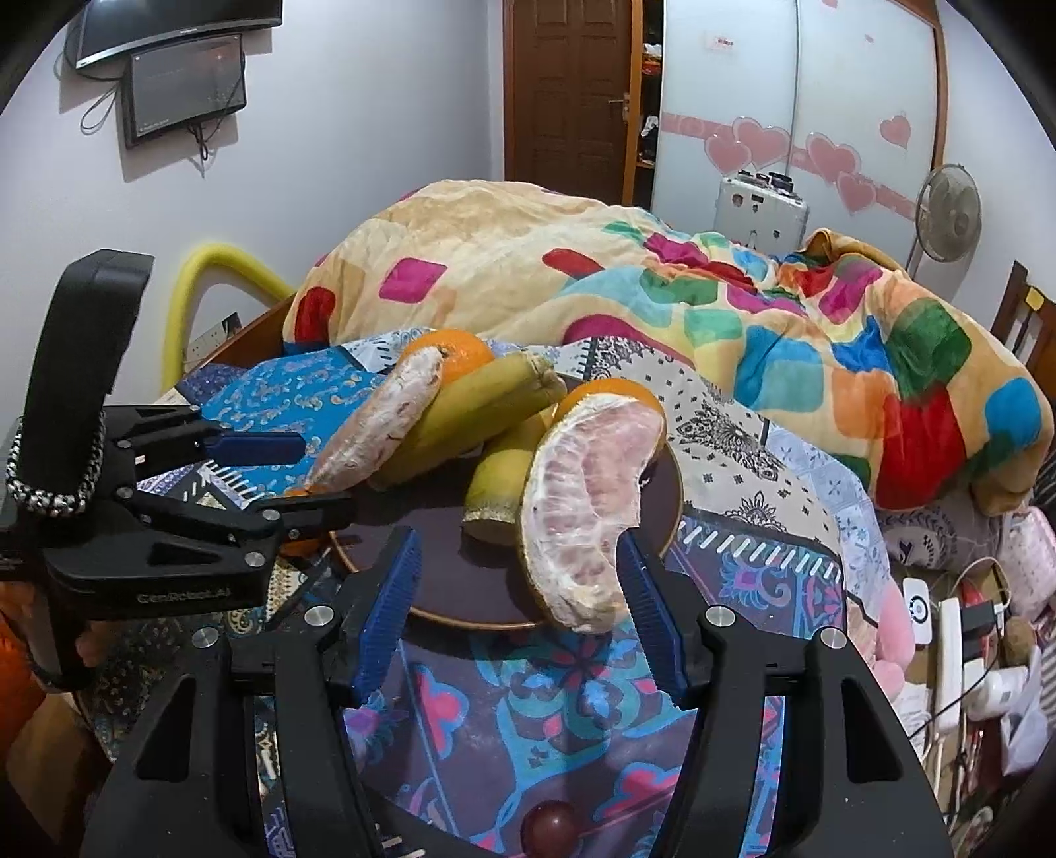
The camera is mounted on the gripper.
- Estimate the width of the larger pomelo wedge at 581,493: is it below 3 cm? Answer in JSON.
- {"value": false}
- What camera-frame translation would place the larger pomelo wedge at 581,493 exactly where the dark round plate at 474,585 is (left/right, up/down, forward/back)? Give it in cm. Count right and up and forward as positive. Answer in JSON.
- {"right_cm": -4.5, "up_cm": -4.6, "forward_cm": 1.9}
